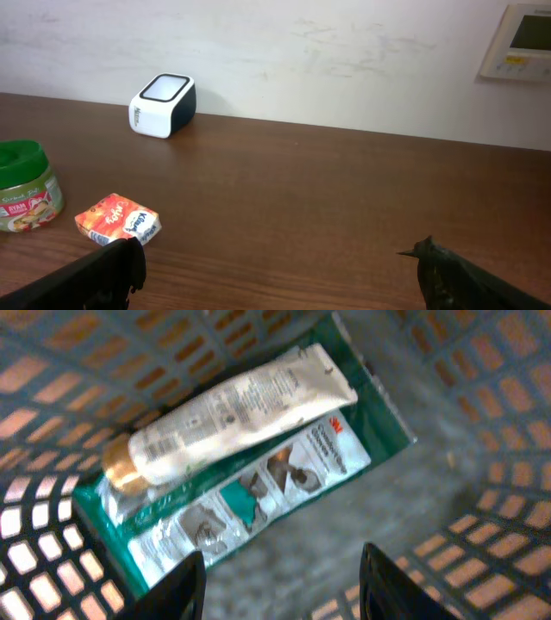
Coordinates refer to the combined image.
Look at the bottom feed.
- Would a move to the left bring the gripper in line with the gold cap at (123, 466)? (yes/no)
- Yes
